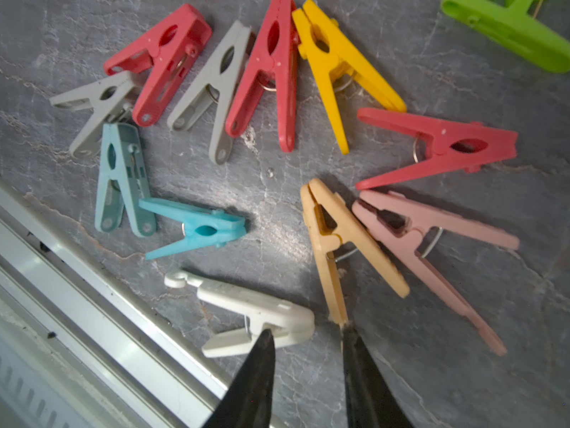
[INFO] deeper object, point 332,206 vs point 191,339: point 191,339
[INFO] point 165,219 depth from viewpoint: 13.7 cm
[INFO] point 112,271 depth value: 15.4 cm
[INFO] measured depth of point 128,317: 15.4 cm
[INFO] point 165,219 to point 45,240 straight line: 8.9 cm
[INFO] proximity winner point 321,107 vs point 45,240: point 321,107
